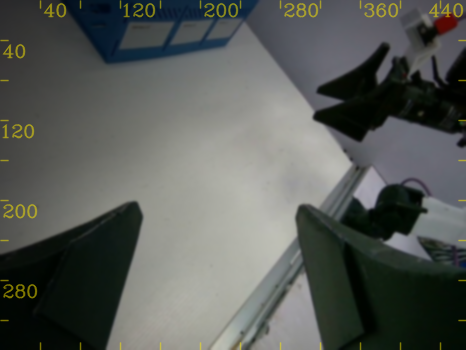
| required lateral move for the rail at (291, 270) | right |
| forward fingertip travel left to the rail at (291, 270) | 4.0 inches |
